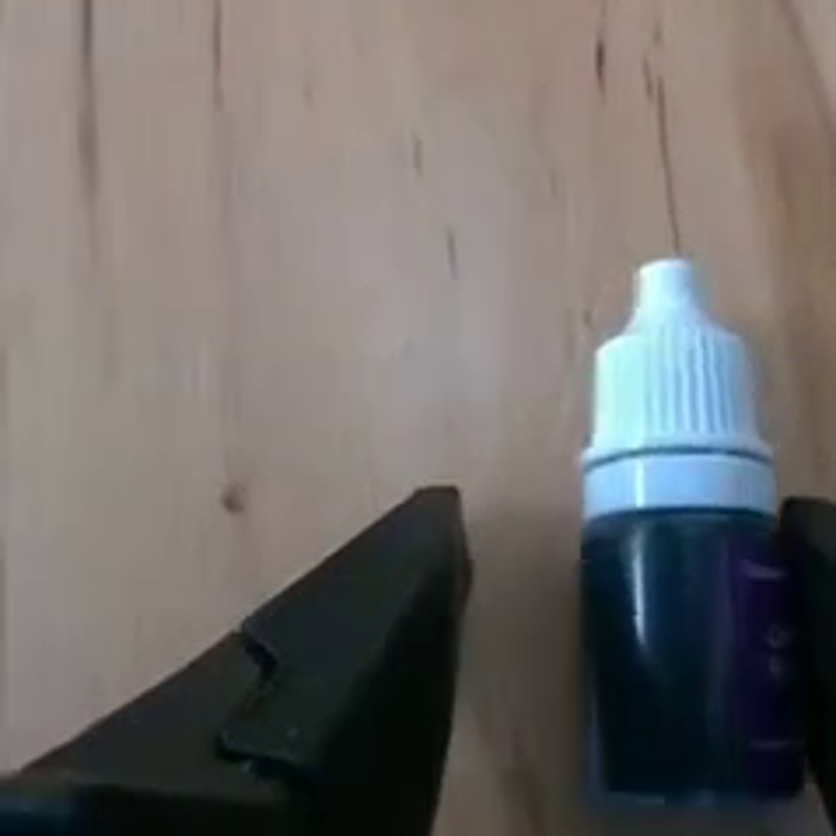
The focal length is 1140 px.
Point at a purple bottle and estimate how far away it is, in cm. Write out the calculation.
Position in the image: (683, 575)
Edge pixels: (672, 260), (698, 801)
Size in pixels = sqrt((698 - 672)^2 + (801 - 260)^2) = 542 px
Physical size: about 4.3 cm
Depth = focal length * physical size / size in pixels = 1140 * 4.3 / 542 = 9.0 cm
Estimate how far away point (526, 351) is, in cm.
10.1
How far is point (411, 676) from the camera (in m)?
0.079
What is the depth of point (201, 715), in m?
0.063
